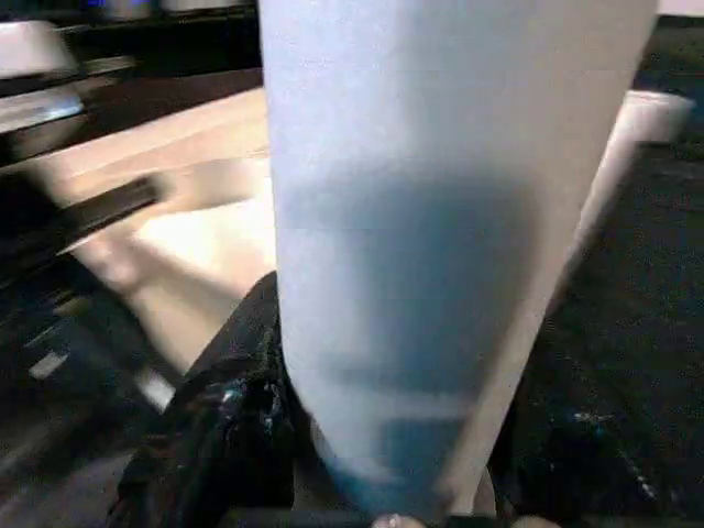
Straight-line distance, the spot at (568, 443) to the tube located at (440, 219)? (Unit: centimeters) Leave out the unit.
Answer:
4
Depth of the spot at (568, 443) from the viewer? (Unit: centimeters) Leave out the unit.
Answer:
6
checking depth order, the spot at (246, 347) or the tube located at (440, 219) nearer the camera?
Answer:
tube located at (440, 219)
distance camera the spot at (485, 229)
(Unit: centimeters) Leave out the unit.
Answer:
5
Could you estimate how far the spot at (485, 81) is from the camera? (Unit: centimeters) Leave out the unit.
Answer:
4
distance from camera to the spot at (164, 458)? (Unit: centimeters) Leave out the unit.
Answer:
6
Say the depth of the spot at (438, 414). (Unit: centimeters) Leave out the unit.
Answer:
6
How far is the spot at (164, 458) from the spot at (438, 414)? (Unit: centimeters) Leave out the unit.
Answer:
4
